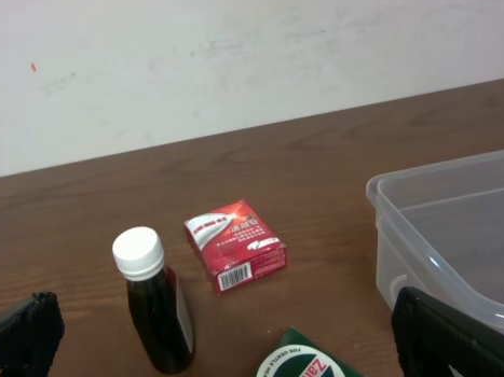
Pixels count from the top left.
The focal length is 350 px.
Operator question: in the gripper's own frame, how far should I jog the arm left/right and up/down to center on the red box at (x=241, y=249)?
Right by 21 millimeters, then down by 119 millimeters
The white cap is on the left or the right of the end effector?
Left
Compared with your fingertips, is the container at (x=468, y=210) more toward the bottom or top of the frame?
Top
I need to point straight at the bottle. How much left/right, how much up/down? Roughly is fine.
Left by 39 millimeters, then down by 106 millimeters
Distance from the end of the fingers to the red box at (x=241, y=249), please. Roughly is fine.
222 millimeters
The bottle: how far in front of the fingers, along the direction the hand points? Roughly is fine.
99 millimeters
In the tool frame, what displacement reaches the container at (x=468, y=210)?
Right by 201 millimeters, then down by 70 millimeters, then forward by 171 millimeters
